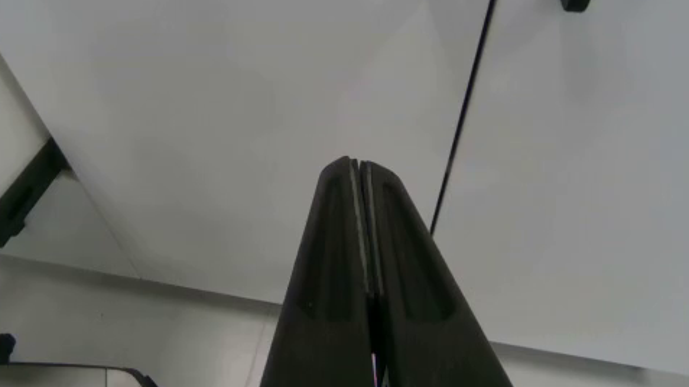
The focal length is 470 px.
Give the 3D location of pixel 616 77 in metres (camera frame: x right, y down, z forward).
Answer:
(0.178, -0.077, 0.316)

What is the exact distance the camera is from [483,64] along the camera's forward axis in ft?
1.063

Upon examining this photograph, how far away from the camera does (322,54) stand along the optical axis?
1.108ft

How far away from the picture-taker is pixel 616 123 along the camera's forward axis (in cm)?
34.4

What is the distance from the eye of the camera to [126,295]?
0.741m

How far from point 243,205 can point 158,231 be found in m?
0.152

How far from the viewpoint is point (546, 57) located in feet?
1.023

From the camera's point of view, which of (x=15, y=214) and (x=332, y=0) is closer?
(x=332, y=0)

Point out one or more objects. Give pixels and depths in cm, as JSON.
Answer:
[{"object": "white cupboard doors", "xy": [296, 59], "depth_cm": 34.5}, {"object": "dark slide rail", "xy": [7, 231], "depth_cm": 45.0}]

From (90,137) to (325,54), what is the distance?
0.891 feet

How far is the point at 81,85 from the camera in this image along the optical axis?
0.401 metres

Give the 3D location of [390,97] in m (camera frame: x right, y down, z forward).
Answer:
(0.035, -0.073, 0.360)

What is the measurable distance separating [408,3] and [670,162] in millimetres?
235

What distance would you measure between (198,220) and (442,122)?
31.3 cm

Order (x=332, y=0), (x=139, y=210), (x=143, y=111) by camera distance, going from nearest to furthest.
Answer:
(x=332, y=0), (x=143, y=111), (x=139, y=210)

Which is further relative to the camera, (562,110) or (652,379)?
(652,379)

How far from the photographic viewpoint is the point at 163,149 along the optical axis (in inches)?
17.79

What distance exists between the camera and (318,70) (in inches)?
13.76
